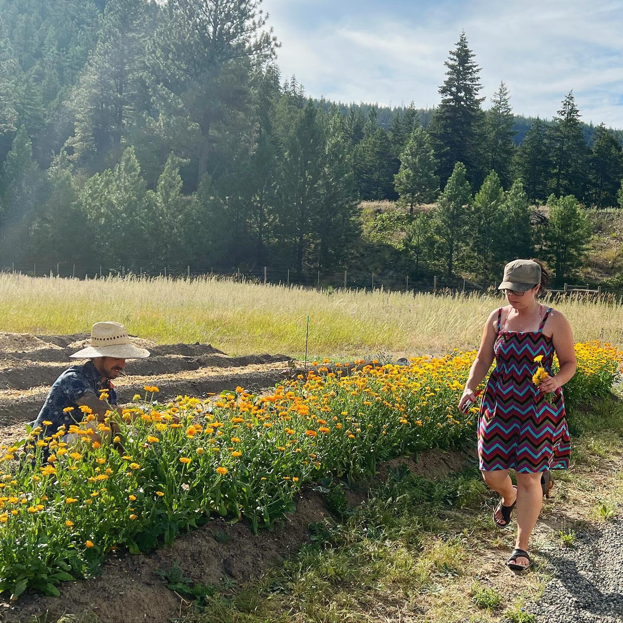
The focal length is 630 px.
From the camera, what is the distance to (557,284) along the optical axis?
37.2 meters

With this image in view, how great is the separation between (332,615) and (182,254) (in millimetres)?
30271

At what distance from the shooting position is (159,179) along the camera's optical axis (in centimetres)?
3186

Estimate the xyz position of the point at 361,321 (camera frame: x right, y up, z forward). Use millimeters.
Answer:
(989, -191, 12414)

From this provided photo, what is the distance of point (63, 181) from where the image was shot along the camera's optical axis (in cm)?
3416

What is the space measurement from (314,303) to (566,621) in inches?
433

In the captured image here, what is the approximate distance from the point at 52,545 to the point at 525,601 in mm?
2267

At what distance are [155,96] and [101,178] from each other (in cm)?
660

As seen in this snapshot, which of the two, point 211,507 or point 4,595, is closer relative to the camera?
point 4,595

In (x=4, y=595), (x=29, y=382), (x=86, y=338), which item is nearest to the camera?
(x=4, y=595)

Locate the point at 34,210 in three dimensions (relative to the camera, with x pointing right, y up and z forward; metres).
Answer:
(-15.54, 5.66, 35.47)

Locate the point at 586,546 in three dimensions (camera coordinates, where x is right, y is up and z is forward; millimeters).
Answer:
(1683, -1436, 3871)

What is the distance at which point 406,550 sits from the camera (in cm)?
359

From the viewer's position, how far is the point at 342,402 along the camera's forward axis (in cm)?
453

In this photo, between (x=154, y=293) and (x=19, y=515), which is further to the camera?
(x=154, y=293)

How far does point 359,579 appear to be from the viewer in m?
3.28

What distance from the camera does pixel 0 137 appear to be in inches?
1907

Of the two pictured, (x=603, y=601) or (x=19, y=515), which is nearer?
(x=19, y=515)

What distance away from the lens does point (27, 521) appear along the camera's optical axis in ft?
8.52

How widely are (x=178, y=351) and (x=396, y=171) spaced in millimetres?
52455

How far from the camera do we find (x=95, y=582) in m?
2.73

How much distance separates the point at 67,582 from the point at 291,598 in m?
1.03

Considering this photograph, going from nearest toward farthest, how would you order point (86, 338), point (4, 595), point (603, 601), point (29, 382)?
point (4, 595)
point (603, 601)
point (29, 382)
point (86, 338)
